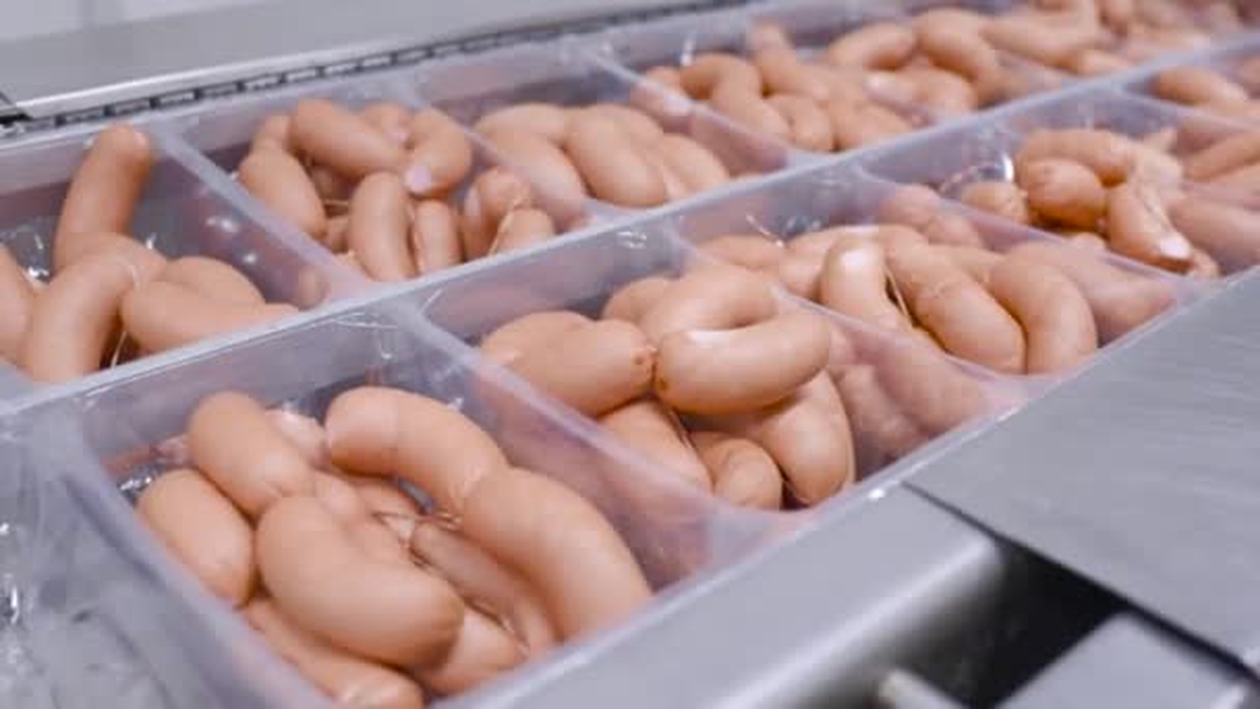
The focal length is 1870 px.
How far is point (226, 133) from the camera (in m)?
0.79
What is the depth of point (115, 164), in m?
0.72
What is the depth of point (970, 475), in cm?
53.8
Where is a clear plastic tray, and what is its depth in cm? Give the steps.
Position in the image: (672, 260)
Edge pixels: (430, 291), (1008, 409)
Apparent span = √((1008 − 430)² + (409 − 291)²) = 590 px
Actual span ≈ 22.0 cm
Depth = focal length × actual span ÷ apparent span = 1870 × 22.0 ÷ 590 = 69.7 cm
